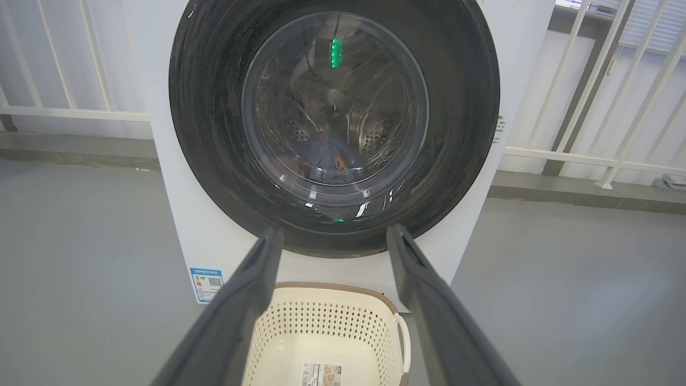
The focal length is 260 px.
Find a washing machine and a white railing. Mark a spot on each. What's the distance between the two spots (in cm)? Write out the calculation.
Washing machine: pixel (332, 106), depth ~ 43.7 cm
White railing: pixel (115, 116), depth ~ 111.9 cm
Gap across the image ~ 98.6 cm
Depth gap = 111.9 - 43.7 = 68.2 cm
Distance = sqrt(gap across the image**2 + depth gap**2) = sqrt(98.6**2 + 68.2**2) = 119.9 cm
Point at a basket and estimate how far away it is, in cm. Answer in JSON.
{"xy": [329, 326], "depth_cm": 56.8}
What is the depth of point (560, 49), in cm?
113.3
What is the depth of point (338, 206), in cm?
48.0
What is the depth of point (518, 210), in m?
1.162
